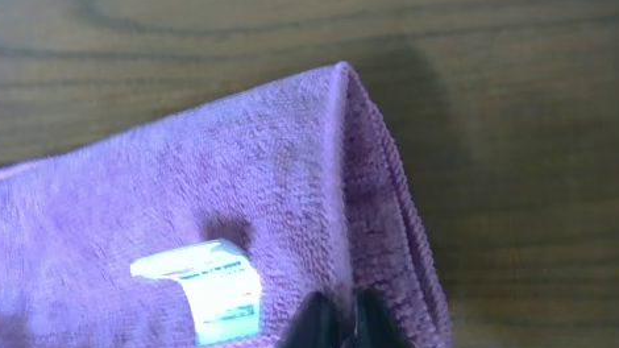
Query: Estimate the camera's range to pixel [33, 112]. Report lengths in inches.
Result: 8.4
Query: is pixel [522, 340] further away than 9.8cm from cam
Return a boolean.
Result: true
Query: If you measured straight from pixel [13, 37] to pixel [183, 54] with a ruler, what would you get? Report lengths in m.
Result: 0.110
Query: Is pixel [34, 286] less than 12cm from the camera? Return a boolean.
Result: false
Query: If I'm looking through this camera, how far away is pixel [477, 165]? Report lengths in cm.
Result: 13.8
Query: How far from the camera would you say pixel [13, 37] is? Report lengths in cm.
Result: 23.1
